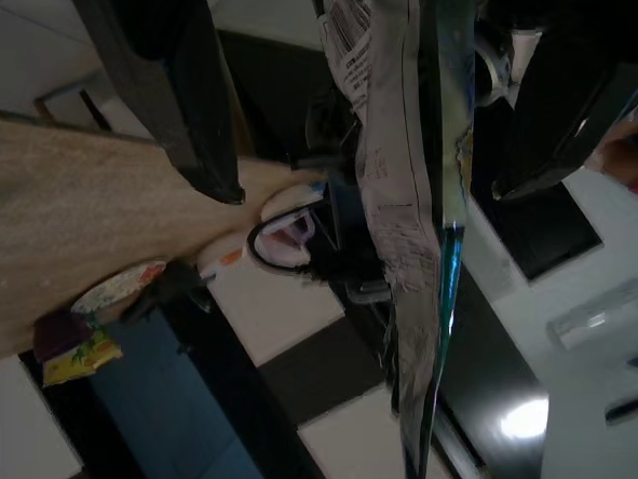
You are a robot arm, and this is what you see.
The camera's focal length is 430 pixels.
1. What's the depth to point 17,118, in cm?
About 28.3cm.
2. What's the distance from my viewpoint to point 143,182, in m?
Approximately 0.459m.
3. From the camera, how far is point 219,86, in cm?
Estimated at 8.9cm.
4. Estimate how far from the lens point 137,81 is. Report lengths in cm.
I'd estimate 6.8cm.
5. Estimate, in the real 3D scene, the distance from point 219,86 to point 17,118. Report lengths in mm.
They're about 266mm apart.
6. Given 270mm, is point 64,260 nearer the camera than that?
No.
